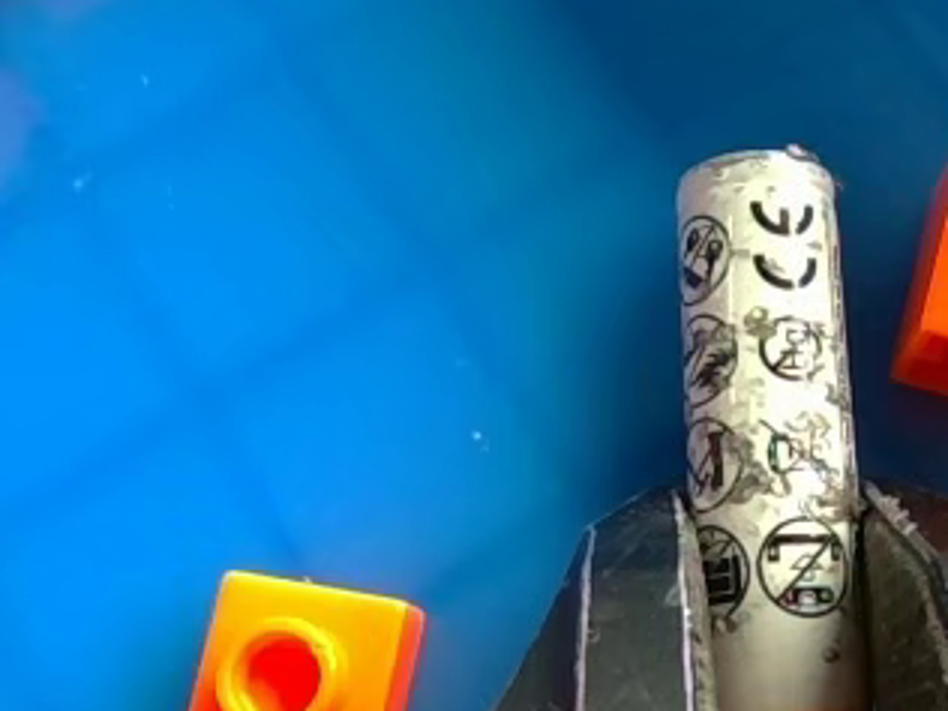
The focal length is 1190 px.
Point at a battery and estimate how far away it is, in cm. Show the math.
Location: (763, 334)
Edge pixels: (688, 451), (853, 439)
Span in pixels = √((853 - 688)² + (451 - 439)²) = 165 px
Physical span ≈ 1.3 cm
Distance = focal length · physical span / span in pixels = 1190 · 1.3 / 165 = 9.4 cm
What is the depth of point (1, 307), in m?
0.110
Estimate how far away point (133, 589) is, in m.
0.103
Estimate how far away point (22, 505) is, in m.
0.105
